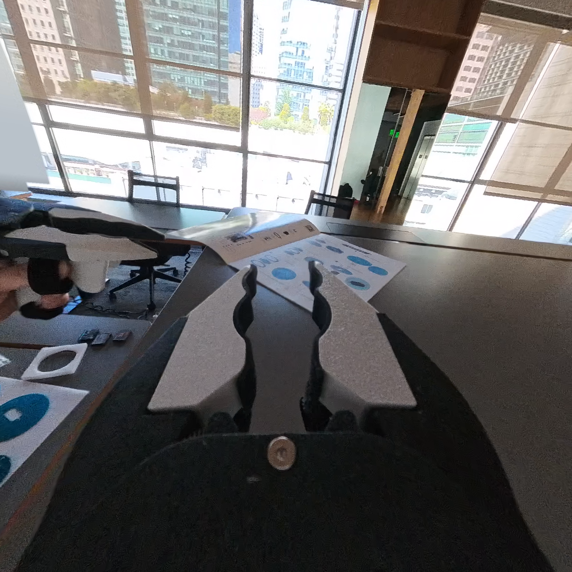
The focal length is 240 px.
Operator: Where along the depth axis is the spot at (378, 150), counting from the camera?
A) 153 centimetres
B) 719 centimetres
C) 1558 centimetres
D) 332 centimetres
Robot: D) 332 centimetres
Operator: Which one is more distant from the lens: the spot at (492, 270) or the spot at (135, 167)?
A) the spot at (135, 167)
B) the spot at (492, 270)
Robot: A) the spot at (135, 167)
Operator: How far from the camera would you say the spot at (454, 210) is?
A) 81 centimetres
B) 380 centimetres
C) 176 centimetres
D) 822 centimetres
Robot: B) 380 centimetres
Operator: Which is nearer in depth, the spot at (473, 318) or the spot at (267, 183)?
A) the spot at (473, 318)
B) the spot at (267, 183)
Robot: A) the spot at (473, 318)
